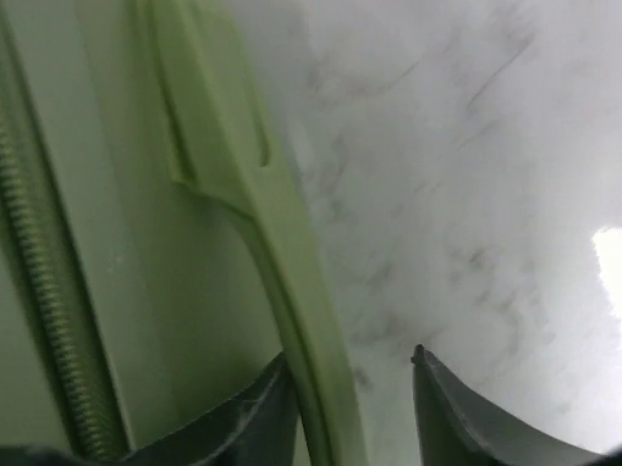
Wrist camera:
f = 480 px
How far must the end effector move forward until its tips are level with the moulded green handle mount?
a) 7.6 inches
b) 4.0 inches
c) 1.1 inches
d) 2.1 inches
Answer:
c
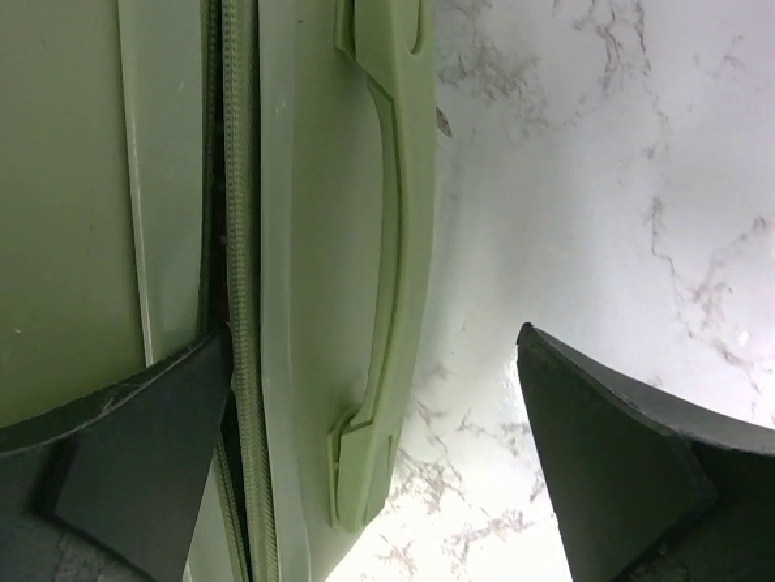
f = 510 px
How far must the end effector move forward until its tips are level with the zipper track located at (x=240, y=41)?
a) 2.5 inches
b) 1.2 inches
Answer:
b
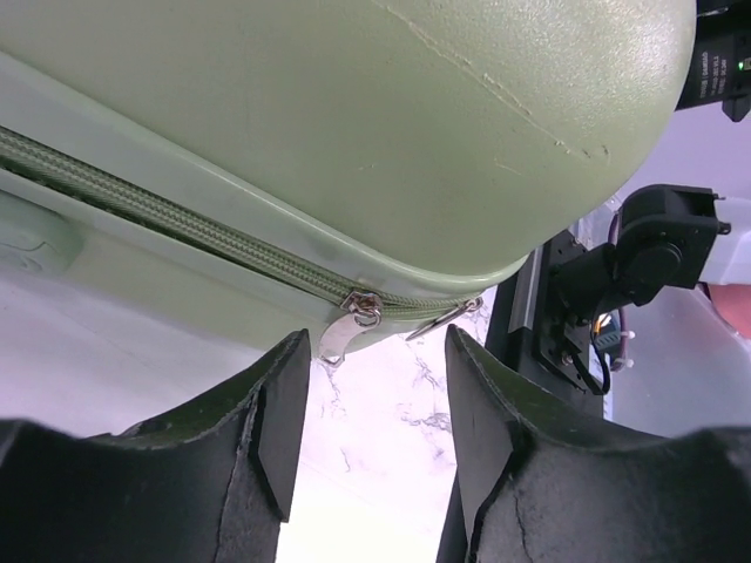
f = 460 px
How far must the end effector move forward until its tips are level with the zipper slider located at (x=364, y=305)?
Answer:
0.4 inches
